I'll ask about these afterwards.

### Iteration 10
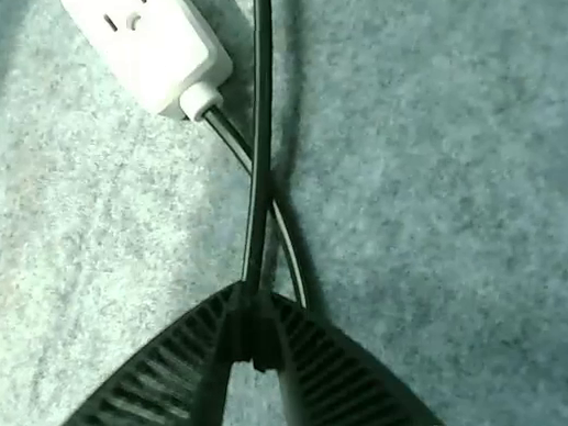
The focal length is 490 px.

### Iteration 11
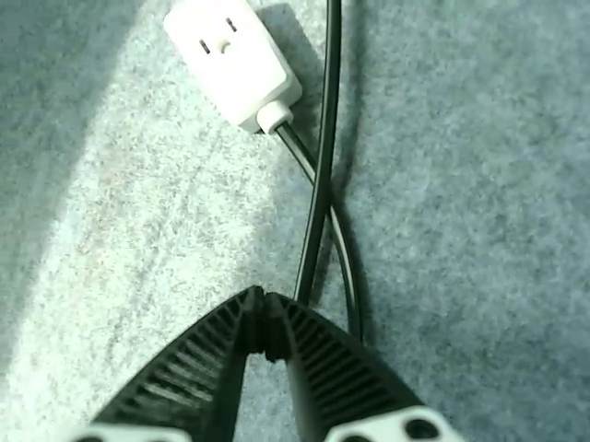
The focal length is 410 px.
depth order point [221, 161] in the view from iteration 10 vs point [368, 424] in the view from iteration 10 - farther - Point [221, 161] in the view from iteration 10
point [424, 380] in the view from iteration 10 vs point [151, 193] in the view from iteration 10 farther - Point [151, 193] in the view from iteration 10
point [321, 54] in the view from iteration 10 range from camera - 15.2 centimeters
